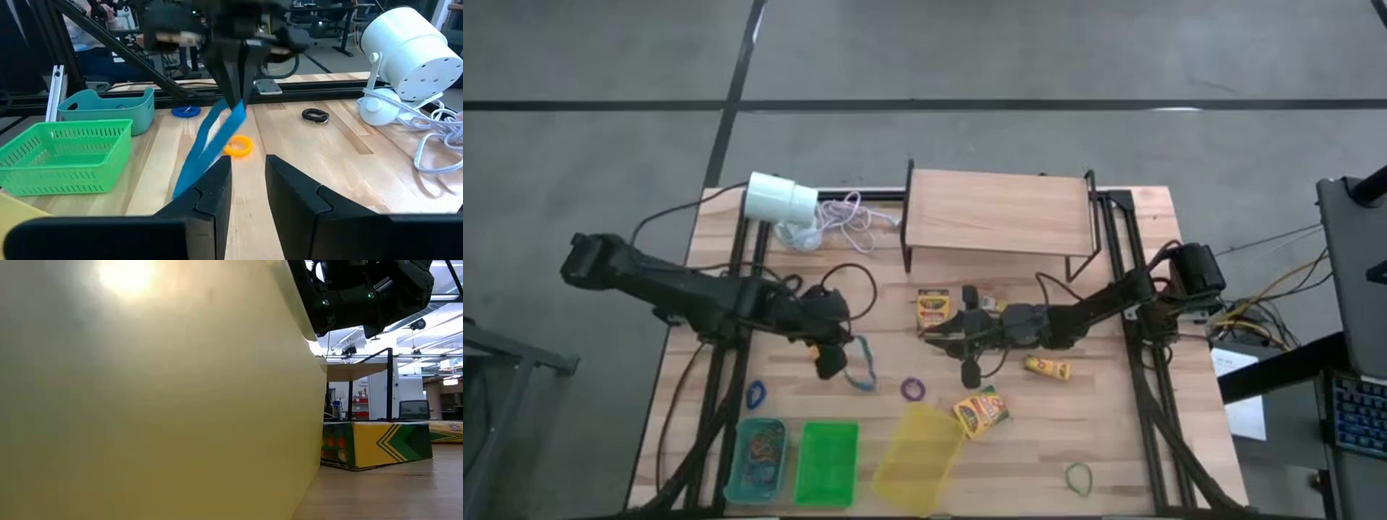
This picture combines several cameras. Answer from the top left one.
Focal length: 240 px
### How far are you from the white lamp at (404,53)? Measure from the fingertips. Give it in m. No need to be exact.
0.41 meters

